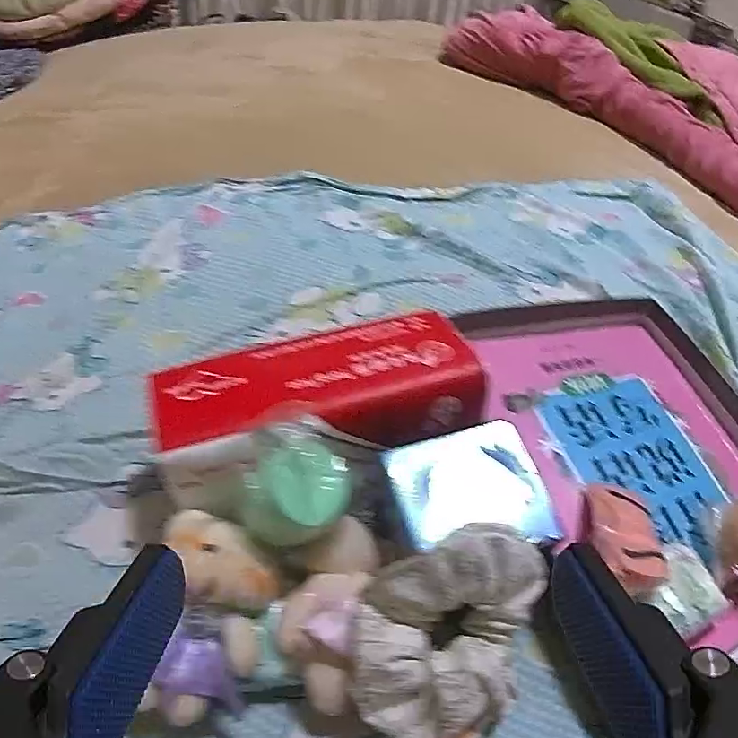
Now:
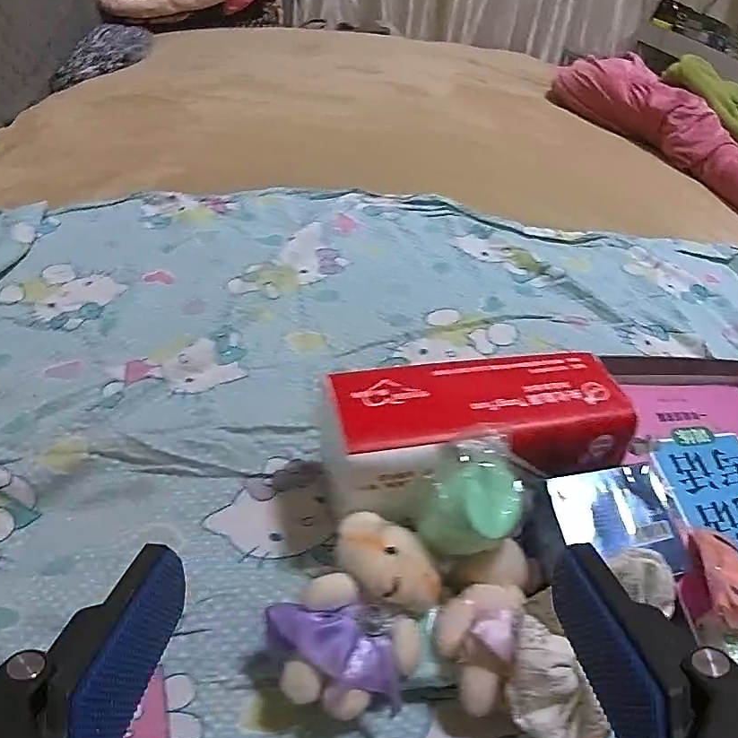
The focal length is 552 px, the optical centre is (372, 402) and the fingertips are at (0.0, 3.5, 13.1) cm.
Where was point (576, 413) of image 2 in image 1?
[411, 379]
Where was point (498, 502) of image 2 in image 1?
[313, 486]
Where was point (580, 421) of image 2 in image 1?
[415, 386]
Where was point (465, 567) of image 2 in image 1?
[307, 556]
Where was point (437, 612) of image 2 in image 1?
[280, 606]
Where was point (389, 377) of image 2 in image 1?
[208, 368]
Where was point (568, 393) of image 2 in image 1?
[404, 357]
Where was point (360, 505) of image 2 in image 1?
[188, 503]
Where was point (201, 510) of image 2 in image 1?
[62, 525]
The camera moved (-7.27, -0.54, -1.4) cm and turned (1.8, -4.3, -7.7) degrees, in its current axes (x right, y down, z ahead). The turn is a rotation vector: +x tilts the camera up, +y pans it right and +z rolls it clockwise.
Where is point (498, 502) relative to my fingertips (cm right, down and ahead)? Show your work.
Same point in image 1: (313, 486)
Lens distortion: small
With the camera's turn undone = (313, 486) rotated by (-1.8, 4.3, 7.7) degrees = (342, 497)
Shift in x = 342 − 498 = -156 px
Pixels from centre = 342 − 372 = -30 px
Depth = (focal length × move right − pixels from centre × move ahead) ÷ shift = (552 × (-7.27) − (-30) × (-1.4)) ÷ (-156) = (-4013.04 − 42) ÷ (-156) = -4055.04 ÷ (-156) = 26.0 cm
Right of the camera ≈ 6.1 cm
Down from the camera ≈ 4.9 cm
From the fingertips = (right, down, depth) − fingertips = (6.1, 4.9, 26.0) − (0.0, 3.5, 13.1) = (6.1, 1.4, 12.9) cm
Between the fingers? no
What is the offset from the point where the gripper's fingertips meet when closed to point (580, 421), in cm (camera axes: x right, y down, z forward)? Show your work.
Same point in image 1: (415, 386)
Lens distortion: too large to triangulate
Depth by eye ≈ 29.2 cm
Right of the camera ≈ 11.6 cm
Down from the camera ≈ 1.0 cm
From the fingertips = (right, down, depth) − fingertips = (11.6, 1.0, 29.2) − (0.0, 3.5, 13.1) = (11.6, -2.5, 16.1) cm
Between the fingers? no
